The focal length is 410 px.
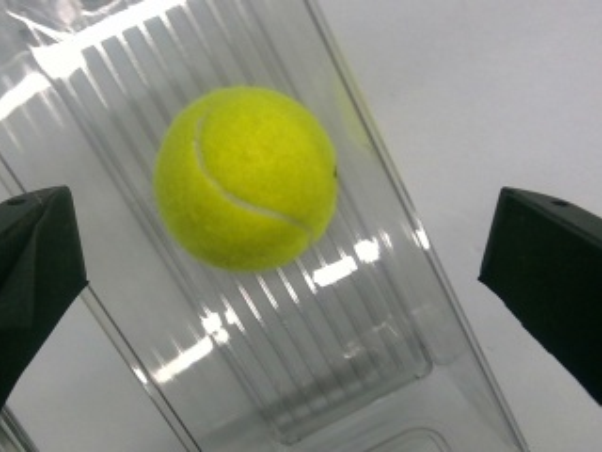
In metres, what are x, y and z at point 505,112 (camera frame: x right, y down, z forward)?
(0.095, -0.053, 0.199)

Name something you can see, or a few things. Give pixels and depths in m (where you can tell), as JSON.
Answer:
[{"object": "tray", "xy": [392, 311], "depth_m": 0.211}, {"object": "ball", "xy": [245, 176]}]

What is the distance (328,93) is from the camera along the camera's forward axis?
186 mm

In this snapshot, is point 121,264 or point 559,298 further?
point 121,264

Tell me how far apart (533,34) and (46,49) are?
0.216m

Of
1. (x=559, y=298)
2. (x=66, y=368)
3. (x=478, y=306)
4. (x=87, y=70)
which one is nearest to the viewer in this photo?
(x=559, y=298)

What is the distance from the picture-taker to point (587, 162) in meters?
0.209

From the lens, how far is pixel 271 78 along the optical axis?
180mm

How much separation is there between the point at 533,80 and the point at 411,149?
0.210 feet

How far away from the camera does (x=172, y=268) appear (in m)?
0.191

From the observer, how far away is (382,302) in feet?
0.685

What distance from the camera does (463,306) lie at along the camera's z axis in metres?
0.216

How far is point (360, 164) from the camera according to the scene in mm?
194

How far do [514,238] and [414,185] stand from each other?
0.371ft

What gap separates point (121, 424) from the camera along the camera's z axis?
0.203m

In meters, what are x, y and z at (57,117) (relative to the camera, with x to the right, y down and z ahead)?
(-0.108, -0.048, 0.171)

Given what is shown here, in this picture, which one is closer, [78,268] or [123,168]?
[78,268]
